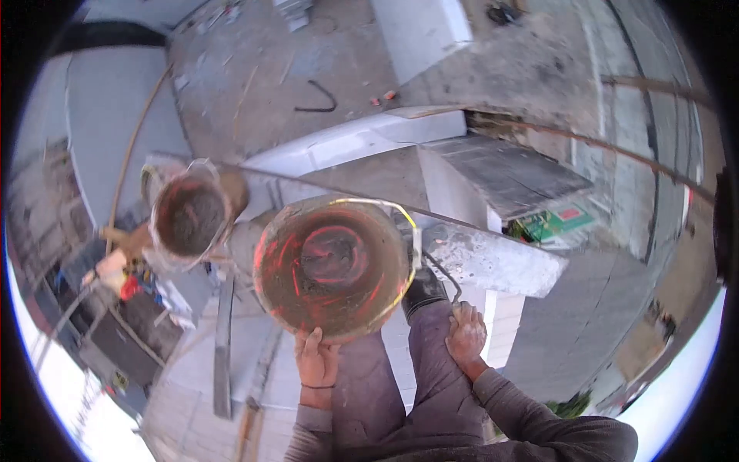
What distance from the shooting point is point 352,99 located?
7.470 feet

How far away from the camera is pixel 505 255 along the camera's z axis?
102.9 cm

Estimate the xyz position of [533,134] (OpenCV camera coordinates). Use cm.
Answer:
(50.8, -29.4, 57.3)

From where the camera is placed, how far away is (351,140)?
32.67 inches

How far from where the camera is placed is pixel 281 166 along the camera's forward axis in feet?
2.821

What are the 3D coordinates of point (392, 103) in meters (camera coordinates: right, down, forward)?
(0.231, -1.363, 2.345)

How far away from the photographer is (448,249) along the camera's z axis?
101.0 cm

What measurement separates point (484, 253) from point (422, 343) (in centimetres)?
61.8

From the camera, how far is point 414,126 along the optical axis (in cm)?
80.4

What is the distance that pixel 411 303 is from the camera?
70.2 cm

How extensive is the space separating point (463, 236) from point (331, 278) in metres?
0.617

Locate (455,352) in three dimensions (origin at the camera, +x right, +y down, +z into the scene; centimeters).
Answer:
(19.2, 28.5, 46.4)

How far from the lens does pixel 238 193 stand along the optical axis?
74.4 cm

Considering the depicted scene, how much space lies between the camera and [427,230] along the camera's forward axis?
0.934 metres
